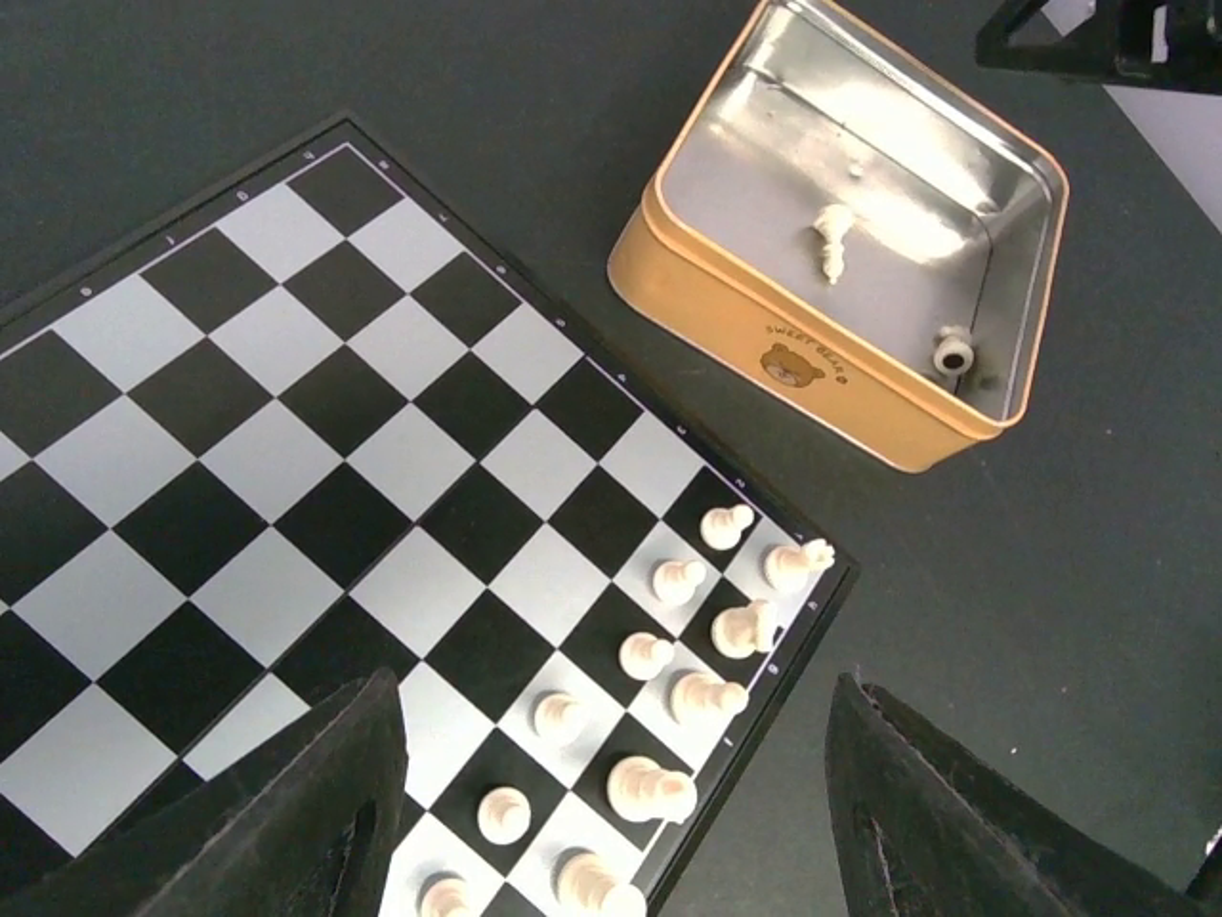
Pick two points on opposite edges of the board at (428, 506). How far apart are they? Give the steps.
Actual span ~ 24.5 cm
Endpoints: (428, 191), (428, 877)
Span in pixels = 877 - 191 = 686 px
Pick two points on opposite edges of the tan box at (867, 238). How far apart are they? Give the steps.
Actual span ~ 19.9 cm
Endpoints: (685, 126), (1038, 344)
Span in pixels = sqrt((1038 - 685)**2 + (344 - 126)**2) = 415 px
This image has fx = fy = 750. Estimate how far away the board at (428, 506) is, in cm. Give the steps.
Distance = focal length * actual span / span in pixels = 750 * 24.5 / 686 = 26.8 cm
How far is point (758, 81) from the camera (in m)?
0.40
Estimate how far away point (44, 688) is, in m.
0.20
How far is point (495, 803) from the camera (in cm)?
22.5
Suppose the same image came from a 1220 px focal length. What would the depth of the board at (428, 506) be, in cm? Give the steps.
Distance = focal length * actual span / span in pixels = 1220 * 24.5 / 686 = 43.6 cm
